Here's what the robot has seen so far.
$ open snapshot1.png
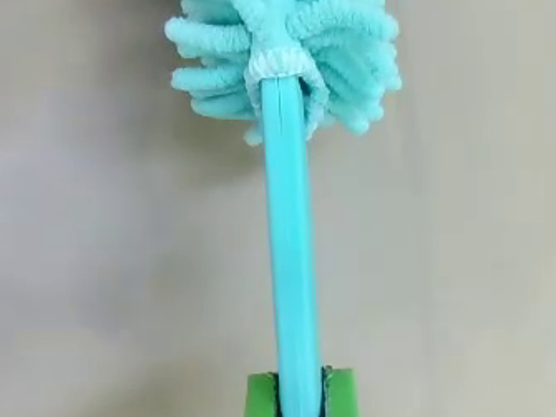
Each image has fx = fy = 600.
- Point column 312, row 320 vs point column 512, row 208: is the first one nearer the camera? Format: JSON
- {"value": true}
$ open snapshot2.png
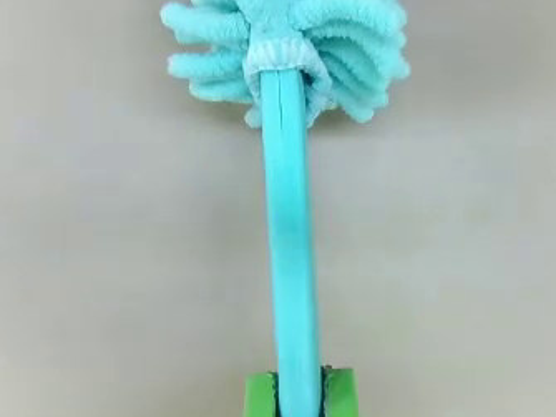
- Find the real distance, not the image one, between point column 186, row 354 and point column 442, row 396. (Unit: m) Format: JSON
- {"value_m": 0.107}
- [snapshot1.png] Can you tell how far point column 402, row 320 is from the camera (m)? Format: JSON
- {"value_m": 0.281}
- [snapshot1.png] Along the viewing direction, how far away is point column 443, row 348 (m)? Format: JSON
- {"value_m": 0.286}
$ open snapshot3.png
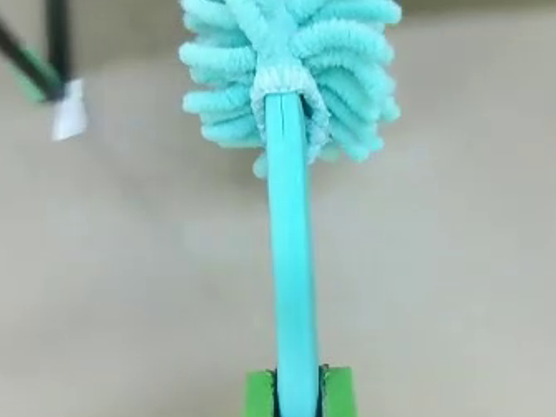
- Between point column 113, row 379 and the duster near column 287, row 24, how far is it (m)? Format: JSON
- {"value_m": 0.225}
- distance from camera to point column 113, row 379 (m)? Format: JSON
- {"value_m": 0.303}
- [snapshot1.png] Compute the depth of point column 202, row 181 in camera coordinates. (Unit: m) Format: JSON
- {"value_m": 0.258}
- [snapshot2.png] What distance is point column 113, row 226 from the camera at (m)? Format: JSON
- {"value_m": 0.241}
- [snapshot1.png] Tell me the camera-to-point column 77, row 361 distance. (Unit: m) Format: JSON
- {"value_m": 0.229}
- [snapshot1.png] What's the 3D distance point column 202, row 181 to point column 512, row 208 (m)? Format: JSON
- {"value_m": 0.169}
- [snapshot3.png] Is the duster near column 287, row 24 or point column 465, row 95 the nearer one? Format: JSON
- {"value": "duster near column 287, row 24"}
